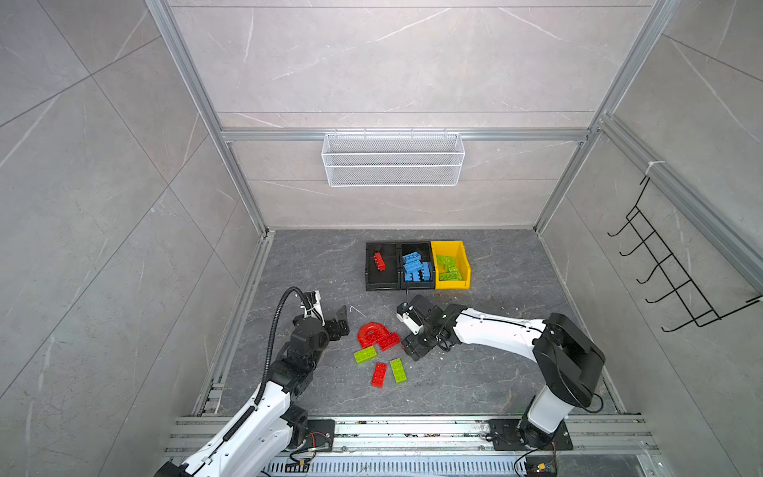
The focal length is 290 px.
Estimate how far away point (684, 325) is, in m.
0.623
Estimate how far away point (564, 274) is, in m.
1.124
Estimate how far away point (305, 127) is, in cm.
92.2
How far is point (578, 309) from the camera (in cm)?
104.6
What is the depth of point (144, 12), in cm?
67.2
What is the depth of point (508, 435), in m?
0.748
